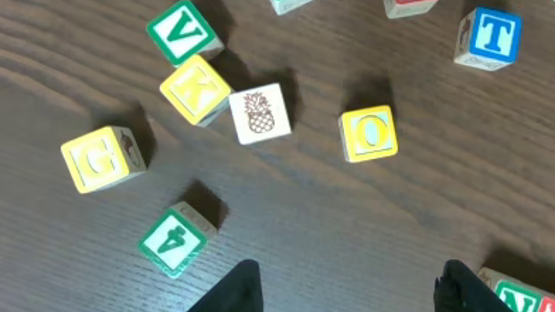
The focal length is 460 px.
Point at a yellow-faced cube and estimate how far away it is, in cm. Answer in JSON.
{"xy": [102, 156], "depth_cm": 25.8}
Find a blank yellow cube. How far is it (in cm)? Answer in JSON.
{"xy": [196, 90], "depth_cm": 26.5}
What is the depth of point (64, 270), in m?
0.28
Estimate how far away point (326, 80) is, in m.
0.30
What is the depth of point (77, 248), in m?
0.28
